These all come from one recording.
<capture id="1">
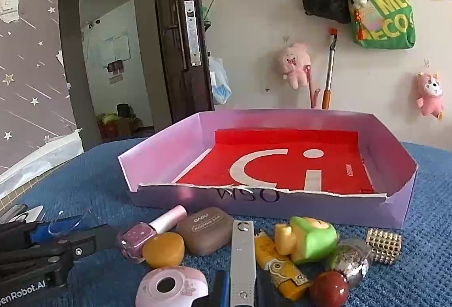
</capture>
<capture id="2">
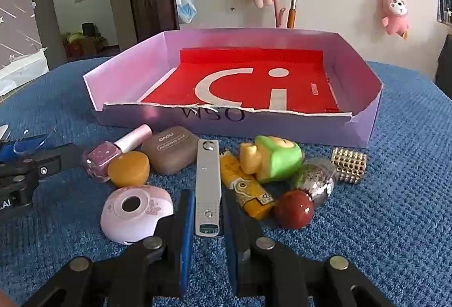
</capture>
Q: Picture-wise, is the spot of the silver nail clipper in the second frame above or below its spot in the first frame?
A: Above
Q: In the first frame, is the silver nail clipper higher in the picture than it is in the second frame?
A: No
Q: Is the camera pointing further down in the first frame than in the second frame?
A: No
